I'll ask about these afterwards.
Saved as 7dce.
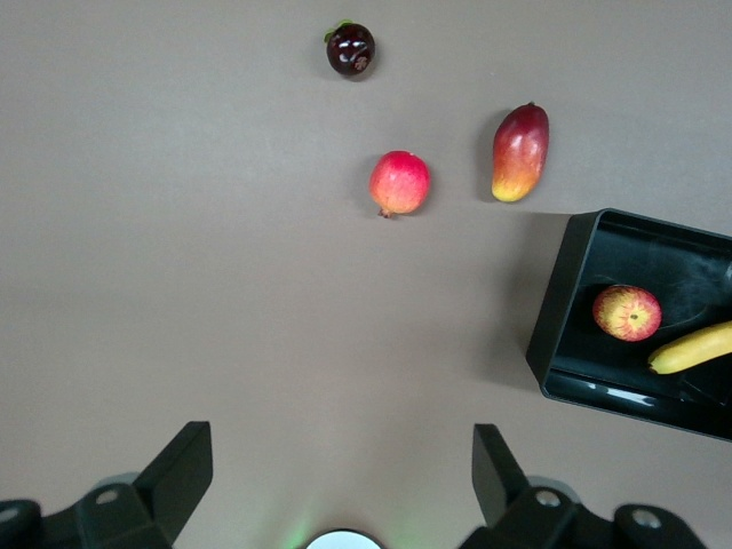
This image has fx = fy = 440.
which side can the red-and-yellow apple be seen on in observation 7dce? right
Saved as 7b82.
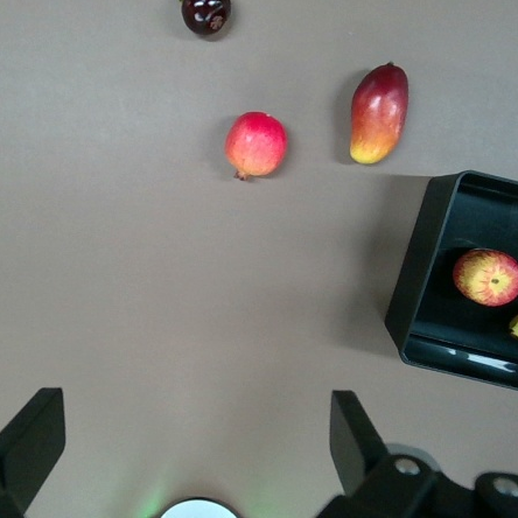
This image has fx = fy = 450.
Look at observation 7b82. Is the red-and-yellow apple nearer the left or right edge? right
